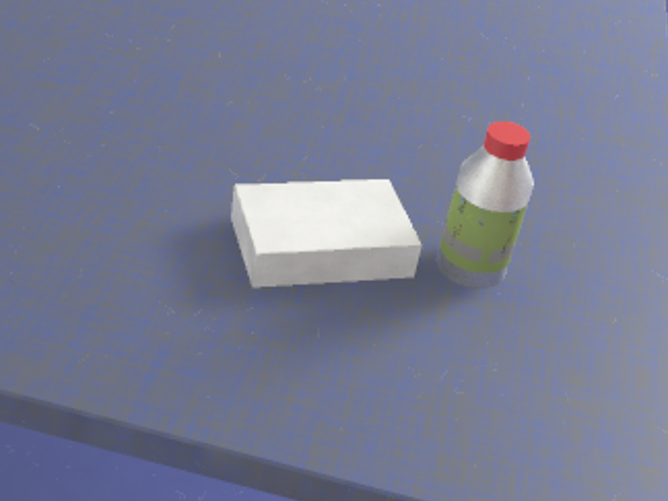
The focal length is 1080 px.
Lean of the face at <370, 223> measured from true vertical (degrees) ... 90
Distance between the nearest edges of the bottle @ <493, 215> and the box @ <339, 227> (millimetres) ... 23
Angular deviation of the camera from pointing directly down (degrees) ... 52
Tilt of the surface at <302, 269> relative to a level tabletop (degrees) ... 90
